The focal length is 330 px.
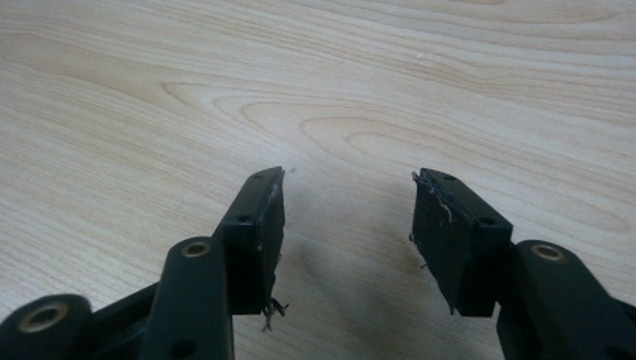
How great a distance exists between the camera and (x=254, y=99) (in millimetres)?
156

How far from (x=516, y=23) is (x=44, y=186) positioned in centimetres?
24.2

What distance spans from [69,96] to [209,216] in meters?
0.107

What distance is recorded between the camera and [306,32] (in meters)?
0.180

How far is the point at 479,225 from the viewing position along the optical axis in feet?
0.222

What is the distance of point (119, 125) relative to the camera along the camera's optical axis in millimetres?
152

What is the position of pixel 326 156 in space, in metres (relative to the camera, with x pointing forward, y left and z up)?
(0.137, -0.004, 0.010)

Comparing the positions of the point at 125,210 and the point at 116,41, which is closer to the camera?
the point at 125,210

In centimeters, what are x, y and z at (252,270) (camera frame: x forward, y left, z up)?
(7.2, 1.4, -2.0)

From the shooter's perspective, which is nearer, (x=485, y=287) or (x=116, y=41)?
(x=485, y=287)

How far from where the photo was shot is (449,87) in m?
0.153

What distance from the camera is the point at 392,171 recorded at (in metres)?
0.131

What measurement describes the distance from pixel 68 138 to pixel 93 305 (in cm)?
8.4

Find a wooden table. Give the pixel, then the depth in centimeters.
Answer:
(315, 83), 15.9 centimeters

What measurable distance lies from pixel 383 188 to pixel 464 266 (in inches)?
2.34

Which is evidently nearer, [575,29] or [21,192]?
[21,192]

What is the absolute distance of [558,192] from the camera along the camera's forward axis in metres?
0.123

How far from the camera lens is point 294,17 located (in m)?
0.187
